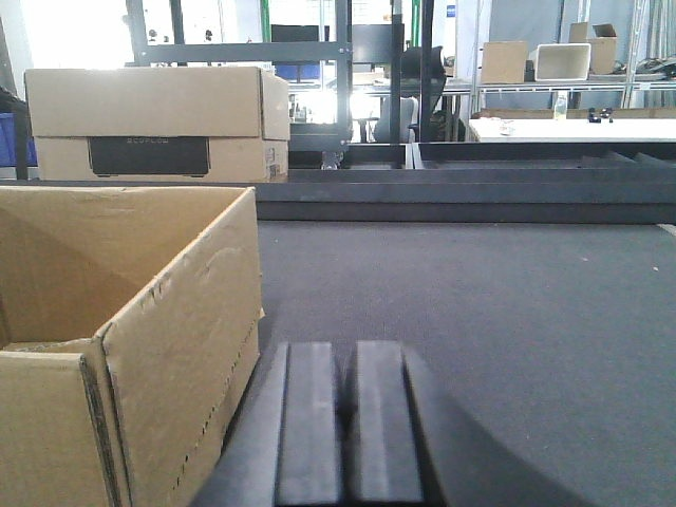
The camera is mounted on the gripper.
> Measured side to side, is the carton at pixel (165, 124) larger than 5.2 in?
Yes
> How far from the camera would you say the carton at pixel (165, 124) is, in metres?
1.028 m
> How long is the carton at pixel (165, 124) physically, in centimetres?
52.7 cm
